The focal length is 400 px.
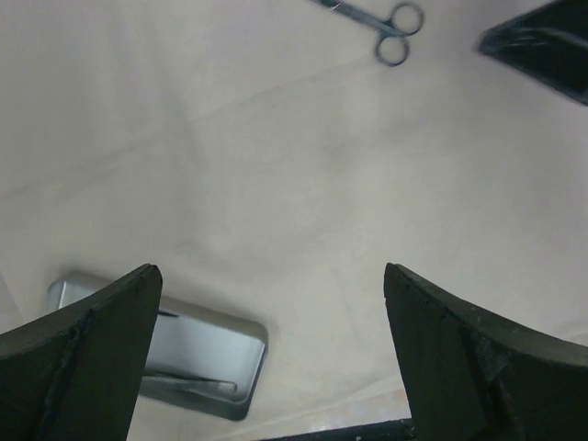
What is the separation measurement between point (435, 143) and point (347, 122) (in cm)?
8.0

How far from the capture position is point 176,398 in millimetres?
365

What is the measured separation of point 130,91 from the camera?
33.1 centimetres

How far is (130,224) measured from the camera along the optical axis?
0.349 metres

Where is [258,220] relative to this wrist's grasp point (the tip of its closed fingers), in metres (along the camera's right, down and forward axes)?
(-0.023, -0.020, 0.206)

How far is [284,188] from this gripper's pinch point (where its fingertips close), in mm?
209

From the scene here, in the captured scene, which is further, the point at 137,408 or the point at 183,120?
the point at 137,408

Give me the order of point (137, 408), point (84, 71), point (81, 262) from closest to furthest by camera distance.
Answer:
point (84, 71) → point (81, 262) → point (137, 408)

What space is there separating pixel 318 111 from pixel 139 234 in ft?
0.633

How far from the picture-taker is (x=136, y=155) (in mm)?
340

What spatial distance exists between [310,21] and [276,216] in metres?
0.167

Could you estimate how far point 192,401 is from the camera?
364 mm

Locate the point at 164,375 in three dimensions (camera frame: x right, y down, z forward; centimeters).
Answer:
(-12.5, 14.9, 37.4)

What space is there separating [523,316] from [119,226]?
0.385m

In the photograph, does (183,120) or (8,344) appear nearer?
(8,344)

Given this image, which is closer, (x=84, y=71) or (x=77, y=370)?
(x=77, y=370)

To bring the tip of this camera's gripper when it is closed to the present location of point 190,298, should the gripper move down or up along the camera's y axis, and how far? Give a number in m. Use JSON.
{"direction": "down", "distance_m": 0.053}

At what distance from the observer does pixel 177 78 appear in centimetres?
33.2

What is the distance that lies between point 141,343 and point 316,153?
255 millimetres

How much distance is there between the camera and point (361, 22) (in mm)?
334

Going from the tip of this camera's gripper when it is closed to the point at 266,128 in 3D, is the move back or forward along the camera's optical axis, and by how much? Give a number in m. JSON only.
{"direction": "forward", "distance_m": 0.194}

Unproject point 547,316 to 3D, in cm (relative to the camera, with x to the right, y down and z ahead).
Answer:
(23.9, 9.1, 38.7)

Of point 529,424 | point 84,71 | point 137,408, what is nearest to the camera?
point 529,424

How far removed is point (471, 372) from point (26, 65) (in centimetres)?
39.2

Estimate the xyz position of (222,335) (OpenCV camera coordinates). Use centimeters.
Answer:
(-6.8, 10.9, 37.2)

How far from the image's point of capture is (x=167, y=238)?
13.91 inches

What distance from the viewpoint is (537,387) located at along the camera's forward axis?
0.212ft
